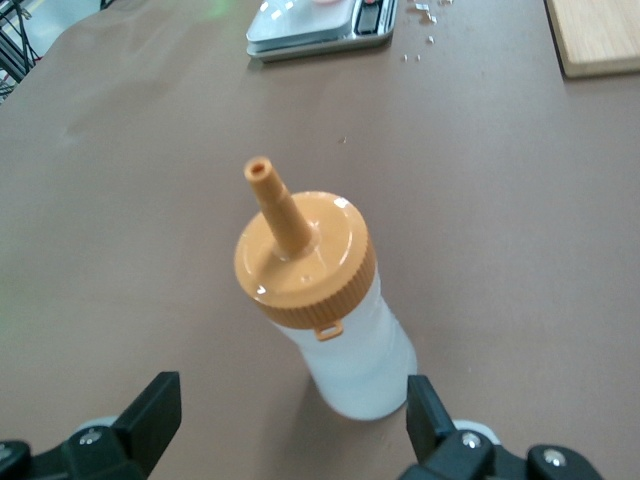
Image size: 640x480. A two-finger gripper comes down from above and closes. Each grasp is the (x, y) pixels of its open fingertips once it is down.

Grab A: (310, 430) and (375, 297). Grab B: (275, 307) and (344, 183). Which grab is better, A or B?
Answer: B

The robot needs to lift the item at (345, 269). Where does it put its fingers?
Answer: [[208, 299], [360, 208]]

